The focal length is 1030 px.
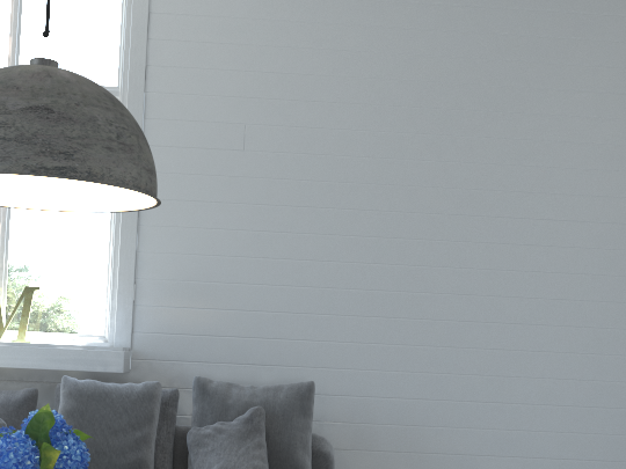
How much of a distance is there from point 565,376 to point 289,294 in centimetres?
161

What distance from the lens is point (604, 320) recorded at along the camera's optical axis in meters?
5.77

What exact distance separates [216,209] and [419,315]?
4.17 feet

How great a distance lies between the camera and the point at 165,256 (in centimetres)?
566

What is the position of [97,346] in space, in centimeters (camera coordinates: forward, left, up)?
(530, 112, -59)

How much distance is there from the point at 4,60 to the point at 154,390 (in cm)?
212

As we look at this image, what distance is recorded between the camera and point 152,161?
2.50 meters

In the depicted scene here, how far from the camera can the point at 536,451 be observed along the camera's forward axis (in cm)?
566

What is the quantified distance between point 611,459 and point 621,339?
2.20 feet

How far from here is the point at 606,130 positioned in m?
5.90

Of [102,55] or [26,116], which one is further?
[102,55]

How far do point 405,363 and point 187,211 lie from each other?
147cm

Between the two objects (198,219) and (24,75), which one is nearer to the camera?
(24,75)

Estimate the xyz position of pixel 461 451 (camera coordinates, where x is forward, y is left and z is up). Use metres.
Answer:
(5.64, -0.83, -1.20)

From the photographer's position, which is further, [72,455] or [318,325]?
[318,325]

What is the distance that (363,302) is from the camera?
570cm

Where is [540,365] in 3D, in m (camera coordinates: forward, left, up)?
(5.72, -1.27, -0.73)

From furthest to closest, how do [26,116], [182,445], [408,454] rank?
[408,454]
[182,445]
[26,116]

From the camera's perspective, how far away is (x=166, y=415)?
202 inches

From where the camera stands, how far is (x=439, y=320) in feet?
18.8

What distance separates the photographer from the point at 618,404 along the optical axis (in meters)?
5.73

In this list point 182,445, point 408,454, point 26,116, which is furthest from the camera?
point 408,454

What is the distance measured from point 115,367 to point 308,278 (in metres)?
1.17
